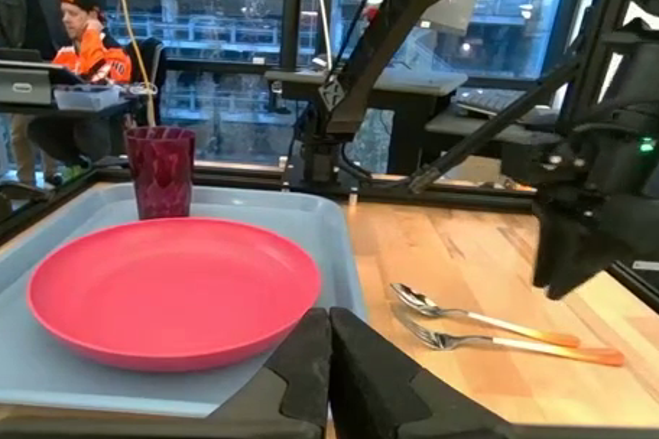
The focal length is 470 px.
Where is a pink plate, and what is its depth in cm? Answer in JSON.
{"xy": [179, 293], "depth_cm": 46.4}
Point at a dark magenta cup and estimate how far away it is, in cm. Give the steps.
Position in the image: (159, 146)
Edge pixels: (132, 172), (191, 172)
Apparent size = 191 - 132 = 59 px
Actual size ≈ 7.5 cm
Distance from the camera = focal length * actual size / apparent size = 470 * 7.5 / 59 = 59.7 cm
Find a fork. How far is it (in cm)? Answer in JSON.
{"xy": [442, 342], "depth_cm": 41.9}
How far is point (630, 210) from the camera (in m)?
0.32
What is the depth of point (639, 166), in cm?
34.3
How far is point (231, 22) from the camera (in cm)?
321.6
